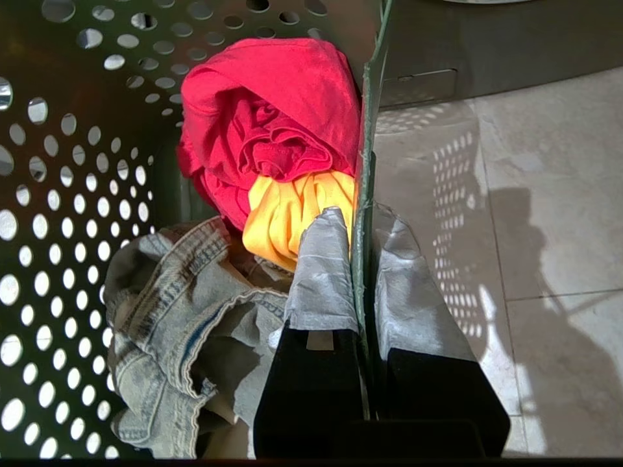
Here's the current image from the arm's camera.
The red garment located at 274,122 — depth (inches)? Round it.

12 inches.

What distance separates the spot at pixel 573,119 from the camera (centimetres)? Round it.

77 centimetres.

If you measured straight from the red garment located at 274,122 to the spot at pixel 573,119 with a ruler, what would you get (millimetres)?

711 millimetres.

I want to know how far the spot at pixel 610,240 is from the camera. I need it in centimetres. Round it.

73 centimetres.

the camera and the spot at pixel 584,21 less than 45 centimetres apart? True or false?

False.

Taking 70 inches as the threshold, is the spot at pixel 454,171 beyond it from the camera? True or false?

False.

